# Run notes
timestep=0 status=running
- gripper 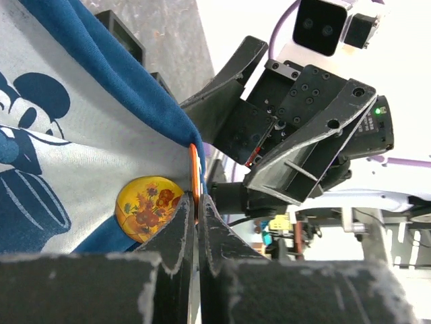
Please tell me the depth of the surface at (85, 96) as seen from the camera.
About 17.6 cm from the camera.
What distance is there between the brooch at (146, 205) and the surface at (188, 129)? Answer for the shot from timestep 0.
It comes to 5.2 cm.
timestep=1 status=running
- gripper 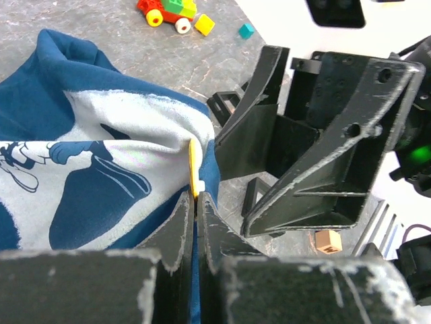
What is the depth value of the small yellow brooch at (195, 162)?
14.9 cm or so.
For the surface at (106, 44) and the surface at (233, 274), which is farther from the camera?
The surface at (106, 44) is the farther one.
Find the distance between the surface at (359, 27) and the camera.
Estimated at 19.6 cm.
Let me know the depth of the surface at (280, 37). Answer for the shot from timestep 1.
Depth: 79.5 cm.
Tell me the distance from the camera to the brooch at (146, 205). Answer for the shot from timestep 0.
17.1 cm from the camera.
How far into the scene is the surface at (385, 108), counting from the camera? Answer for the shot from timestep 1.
It's 15.5 cm away.
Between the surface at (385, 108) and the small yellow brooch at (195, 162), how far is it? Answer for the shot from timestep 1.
Estimated: 10.2 cm.
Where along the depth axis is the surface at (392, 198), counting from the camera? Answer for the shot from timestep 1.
I'd say 75.7 cm.
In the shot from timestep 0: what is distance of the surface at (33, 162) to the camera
Its depth is about 17.3 cm.
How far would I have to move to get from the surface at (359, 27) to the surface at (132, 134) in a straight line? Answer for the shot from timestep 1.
~16.5 cm
